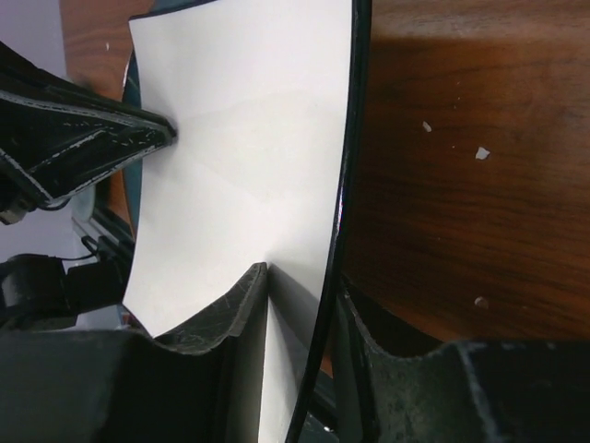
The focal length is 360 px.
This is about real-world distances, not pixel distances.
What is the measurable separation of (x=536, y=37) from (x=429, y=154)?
5.7 centimetres

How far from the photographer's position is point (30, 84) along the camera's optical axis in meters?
0.192

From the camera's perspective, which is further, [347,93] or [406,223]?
[406,223]

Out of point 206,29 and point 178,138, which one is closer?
point 206,29

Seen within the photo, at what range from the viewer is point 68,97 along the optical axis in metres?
0.197

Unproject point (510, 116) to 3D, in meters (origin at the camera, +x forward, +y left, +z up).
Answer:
(0.139, -0.080, 0.043)

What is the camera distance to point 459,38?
0.485 feet

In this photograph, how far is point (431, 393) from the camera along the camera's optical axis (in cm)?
3.9

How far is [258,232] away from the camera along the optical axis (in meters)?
0.157

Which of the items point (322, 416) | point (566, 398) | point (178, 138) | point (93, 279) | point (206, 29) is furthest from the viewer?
point (93, 279)

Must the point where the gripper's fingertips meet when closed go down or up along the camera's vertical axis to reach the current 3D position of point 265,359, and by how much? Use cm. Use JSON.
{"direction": "down", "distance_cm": 3.5}

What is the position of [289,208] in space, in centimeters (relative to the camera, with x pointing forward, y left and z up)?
(13.9, 0.5, 0.7)

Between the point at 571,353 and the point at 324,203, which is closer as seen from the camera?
the point at 571,353

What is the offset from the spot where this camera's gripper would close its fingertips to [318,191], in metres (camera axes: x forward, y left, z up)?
(-0.023, -0.007, 0.030)

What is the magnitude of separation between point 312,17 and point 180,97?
11.8 centimetres

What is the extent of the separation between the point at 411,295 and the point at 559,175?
84mm

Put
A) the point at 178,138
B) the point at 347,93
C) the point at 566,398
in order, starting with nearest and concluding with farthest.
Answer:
the point at 566,398 < the point at 347,93 < the point at 178,138

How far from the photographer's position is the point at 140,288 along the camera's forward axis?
28.0 cm

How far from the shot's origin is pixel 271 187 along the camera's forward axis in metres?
0.149

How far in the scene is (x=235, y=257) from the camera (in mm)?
174

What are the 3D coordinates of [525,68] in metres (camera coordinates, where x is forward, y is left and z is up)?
(0.133, -0.083, 0.059)

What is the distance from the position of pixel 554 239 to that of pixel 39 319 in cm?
48.1

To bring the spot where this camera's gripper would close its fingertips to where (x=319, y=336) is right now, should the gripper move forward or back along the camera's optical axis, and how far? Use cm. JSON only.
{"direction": "back", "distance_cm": 3.5}

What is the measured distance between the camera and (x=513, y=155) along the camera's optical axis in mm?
140

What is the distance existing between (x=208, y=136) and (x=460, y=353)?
178 millimetres

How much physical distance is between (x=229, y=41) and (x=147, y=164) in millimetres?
134

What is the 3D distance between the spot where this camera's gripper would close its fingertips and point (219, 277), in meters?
0.055
